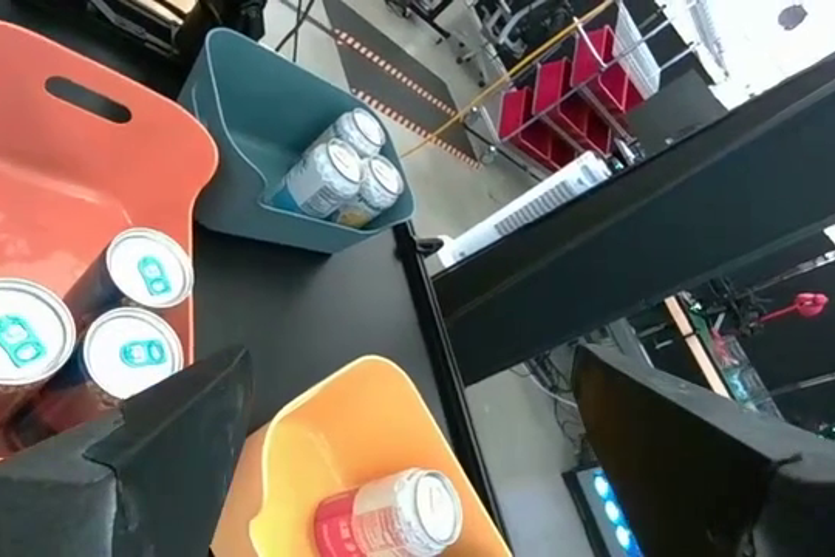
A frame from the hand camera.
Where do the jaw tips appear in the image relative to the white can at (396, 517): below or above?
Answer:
Above
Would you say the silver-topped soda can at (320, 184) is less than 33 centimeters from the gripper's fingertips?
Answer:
No
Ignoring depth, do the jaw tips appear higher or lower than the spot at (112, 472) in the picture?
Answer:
Higher
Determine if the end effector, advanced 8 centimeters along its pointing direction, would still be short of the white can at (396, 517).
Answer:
Yes
